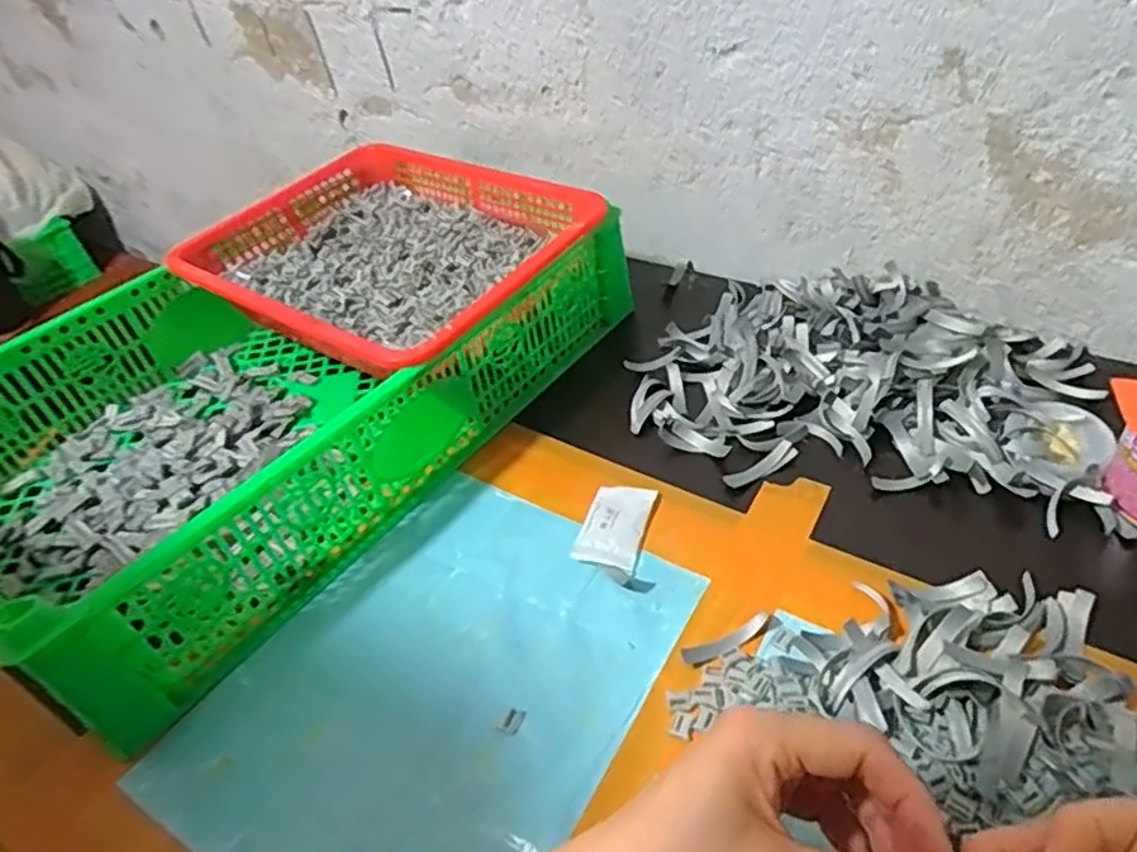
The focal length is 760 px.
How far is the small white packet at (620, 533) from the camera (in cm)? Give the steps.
Edges: (648, 489), (619, 580)
Physical size ≈ 6.1 cm
Size in the image = √((648 − 619)² + (580 − 489)²) = 96 px
Distance = focal length × physical size / size in the image = 760 × 6.1 / 96 = 48.3 cm
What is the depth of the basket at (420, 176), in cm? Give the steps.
Edges: (165, 264), (607, 203)
Physical size ≈ 36.7 cm
Size in the image = √((607 − 165)² + (264 − 203)²) = 446 px
Distance = focal length × physical size / size in the image = 760 × 36.7 / 446 = 62.5 cm
